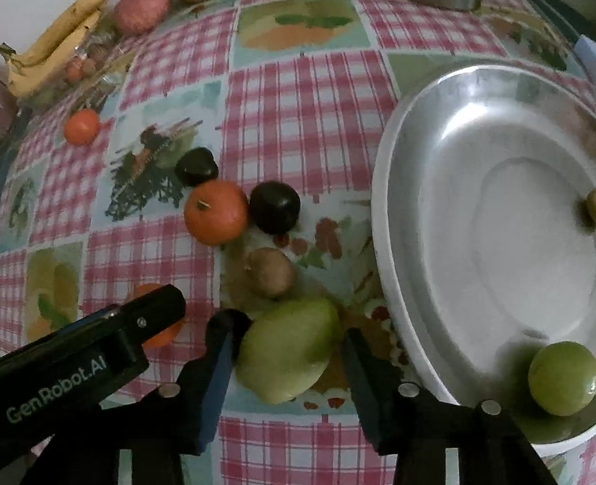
point column 326, row 44 observed depth: 8 inches
depth reading for point column 447, row 103: 6 inches
point column 240, row 222 distance from lens: 6 inches
estimated depth of point column 474, row 152: 6 inches
point column 112, row 206 depth value: 8 inches
direct distance point column 412, row 138–point column 474, row 152: 2 inches
camera range to point column 228, row 233: 6 inches
